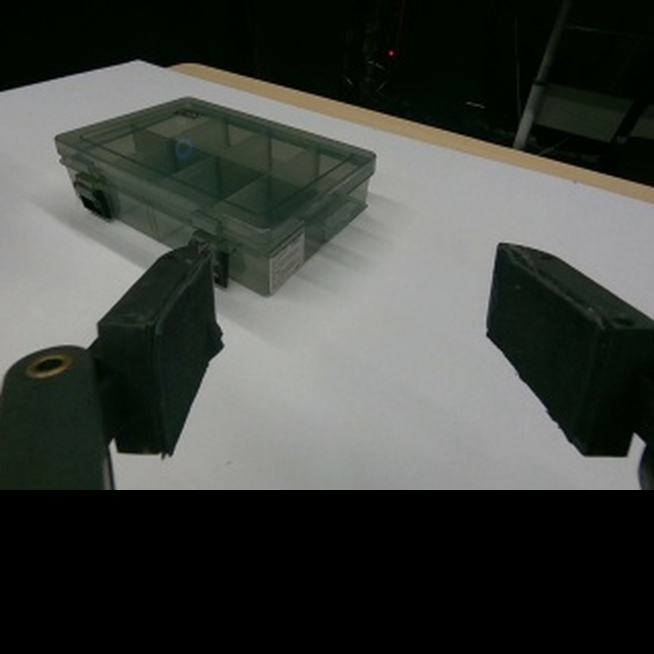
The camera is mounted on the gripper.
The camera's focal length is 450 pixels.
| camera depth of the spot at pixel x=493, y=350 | 24.3 cm |
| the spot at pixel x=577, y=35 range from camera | 149.5 cm |
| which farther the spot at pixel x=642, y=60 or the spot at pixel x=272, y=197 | the spot at pixel x=642, y=60 |
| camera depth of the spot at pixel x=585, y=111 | 149.7 cm |
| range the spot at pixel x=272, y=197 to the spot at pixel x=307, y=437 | 15.6 cm |
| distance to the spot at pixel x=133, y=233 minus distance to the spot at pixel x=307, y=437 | 11.2 cm |
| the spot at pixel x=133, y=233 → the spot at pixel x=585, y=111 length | 161.2 cm |
